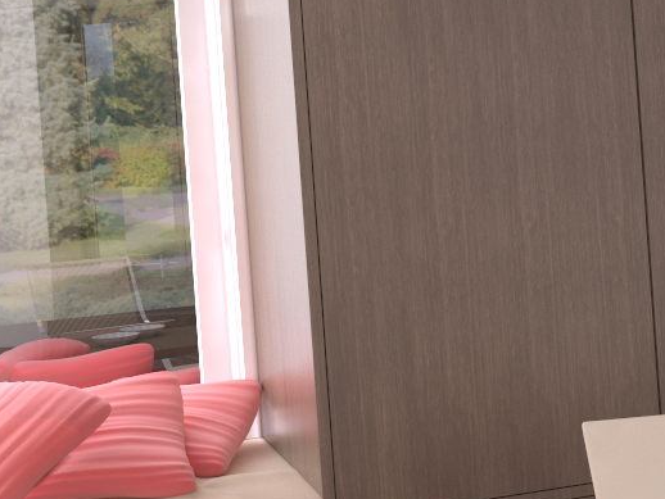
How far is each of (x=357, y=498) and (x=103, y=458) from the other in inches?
19.0

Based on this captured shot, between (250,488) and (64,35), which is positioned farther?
(64,35)

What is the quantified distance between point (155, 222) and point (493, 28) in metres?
0.99

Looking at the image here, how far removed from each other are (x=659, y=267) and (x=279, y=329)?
2.58ft

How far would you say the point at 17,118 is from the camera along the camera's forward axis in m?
2.65

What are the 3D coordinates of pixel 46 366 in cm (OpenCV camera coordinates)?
(-66, 27, 269)

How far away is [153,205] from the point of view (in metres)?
2.74

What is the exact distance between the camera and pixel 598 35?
2221 millimetres

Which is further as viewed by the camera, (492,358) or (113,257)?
(113,257)

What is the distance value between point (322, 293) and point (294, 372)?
0.24m

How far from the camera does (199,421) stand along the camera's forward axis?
2.45 m

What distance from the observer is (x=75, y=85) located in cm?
268

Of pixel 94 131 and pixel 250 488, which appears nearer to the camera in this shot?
pixel 250 488

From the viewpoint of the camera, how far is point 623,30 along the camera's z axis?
7.33 feet

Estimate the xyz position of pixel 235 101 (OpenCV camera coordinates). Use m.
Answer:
(-0.23, -0.34, 2.65)

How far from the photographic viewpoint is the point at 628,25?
2.24m

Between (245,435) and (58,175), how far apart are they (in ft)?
2.47

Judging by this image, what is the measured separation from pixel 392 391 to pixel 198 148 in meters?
0.90

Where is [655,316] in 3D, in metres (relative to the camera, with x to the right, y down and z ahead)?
(0.65, 0.13, 2.27)

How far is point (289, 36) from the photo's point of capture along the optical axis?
2079 millimetres

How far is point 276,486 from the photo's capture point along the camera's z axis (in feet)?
7.28
